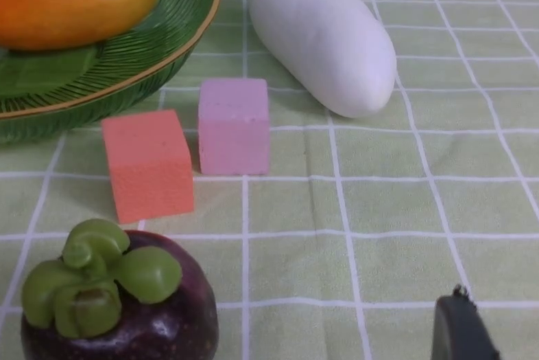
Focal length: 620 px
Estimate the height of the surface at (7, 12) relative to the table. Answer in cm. 3.7 centimeters.
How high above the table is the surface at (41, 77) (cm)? 0.0 centimeters.
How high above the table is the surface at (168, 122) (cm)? 3.5 centimeters.
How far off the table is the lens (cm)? 21.4 centimeters.
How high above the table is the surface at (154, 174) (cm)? 2.7 centimeters.
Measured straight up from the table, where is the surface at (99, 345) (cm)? 4.8 centimeters.
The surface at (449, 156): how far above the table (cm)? 0.0 centimeters.
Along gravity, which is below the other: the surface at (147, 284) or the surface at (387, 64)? The surface at (387, 64).
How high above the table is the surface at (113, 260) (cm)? 5.9 centimeters.
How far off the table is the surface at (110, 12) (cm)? 3.2 centimeters.
